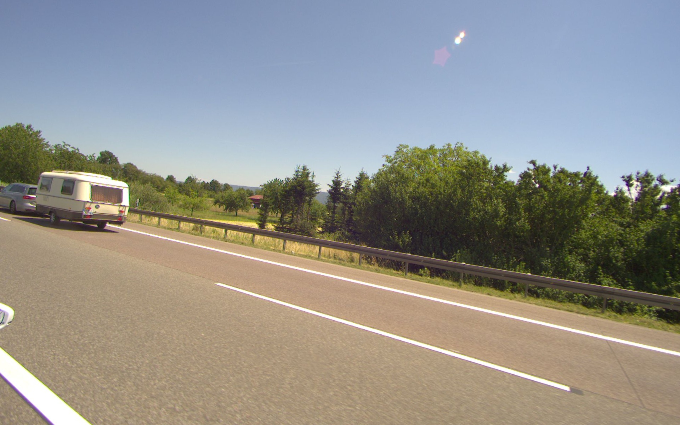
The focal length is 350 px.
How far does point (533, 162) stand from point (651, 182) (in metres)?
4.01

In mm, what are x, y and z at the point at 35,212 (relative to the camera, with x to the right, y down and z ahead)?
(-13371, -406, 15289)

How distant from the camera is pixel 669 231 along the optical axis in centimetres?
1200

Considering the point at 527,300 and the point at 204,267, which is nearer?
the point at 204,267

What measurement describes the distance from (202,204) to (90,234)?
4278cm

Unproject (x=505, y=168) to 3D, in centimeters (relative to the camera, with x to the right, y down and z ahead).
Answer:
(719, -226, 1530)

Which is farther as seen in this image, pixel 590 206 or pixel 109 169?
pixel 109 169

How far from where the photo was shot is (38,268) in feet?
21.0

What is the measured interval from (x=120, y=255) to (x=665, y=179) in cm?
1925

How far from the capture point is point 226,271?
8.80 m

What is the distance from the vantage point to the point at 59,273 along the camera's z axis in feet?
20.5

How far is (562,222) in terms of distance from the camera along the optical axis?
13659 millimetres

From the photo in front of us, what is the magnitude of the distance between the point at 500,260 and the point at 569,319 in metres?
5.63

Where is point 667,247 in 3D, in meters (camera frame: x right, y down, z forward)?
(11.07, 0.84, 11.88)

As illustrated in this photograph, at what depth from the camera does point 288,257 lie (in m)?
13.8

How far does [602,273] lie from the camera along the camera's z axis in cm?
1295

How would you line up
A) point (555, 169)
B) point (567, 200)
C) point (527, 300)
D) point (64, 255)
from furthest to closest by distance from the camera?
point (555, 169), point (567, 200), point (527, 300), point (64, 255)

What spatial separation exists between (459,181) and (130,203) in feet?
46.1

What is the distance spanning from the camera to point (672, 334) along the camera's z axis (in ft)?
27.5

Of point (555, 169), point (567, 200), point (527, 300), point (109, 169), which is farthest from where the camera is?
point (109, 169)

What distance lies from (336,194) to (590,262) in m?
28.7

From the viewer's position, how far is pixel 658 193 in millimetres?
14504
